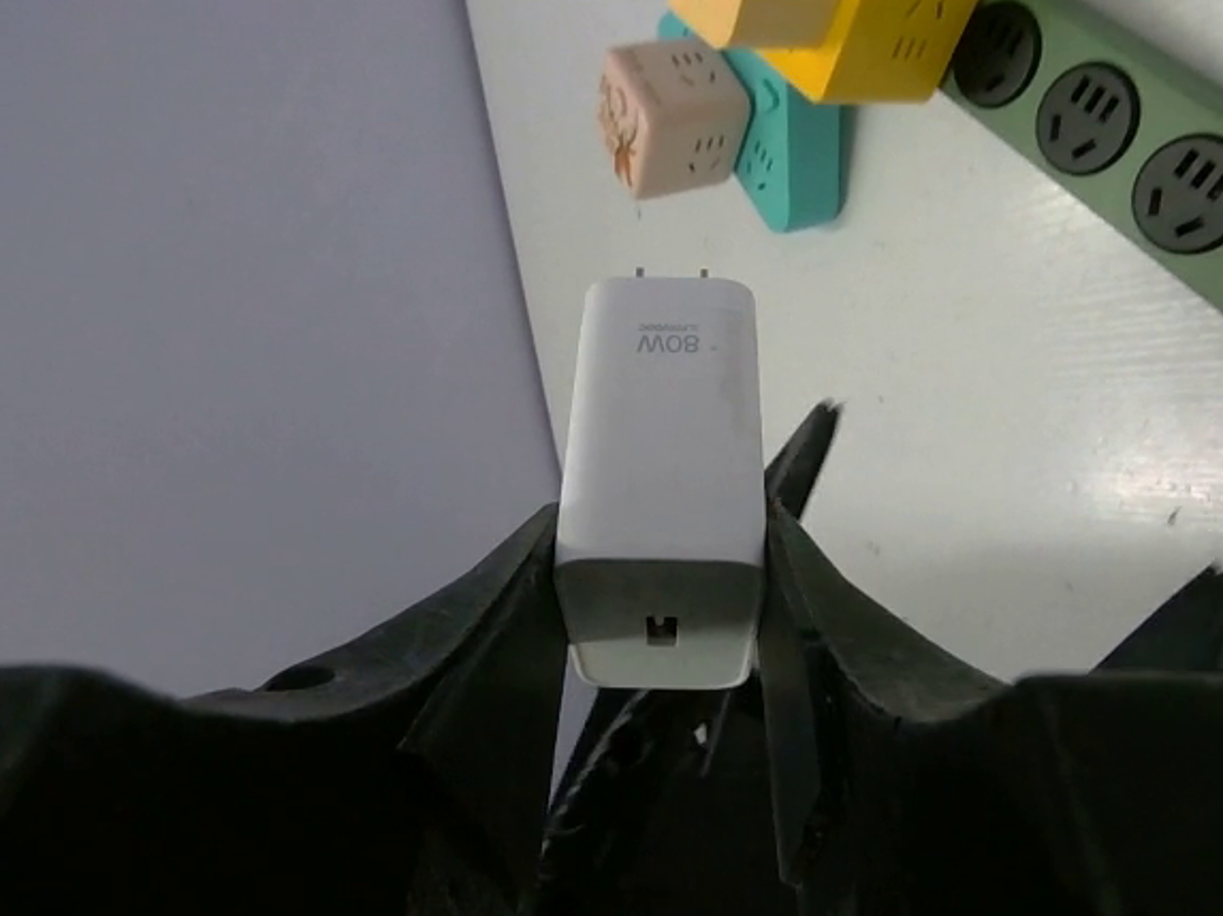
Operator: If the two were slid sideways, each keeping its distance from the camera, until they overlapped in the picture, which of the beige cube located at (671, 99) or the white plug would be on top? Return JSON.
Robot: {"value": "the white plug"}
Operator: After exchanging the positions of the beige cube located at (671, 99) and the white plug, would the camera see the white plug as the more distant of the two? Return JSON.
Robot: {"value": "yes"}
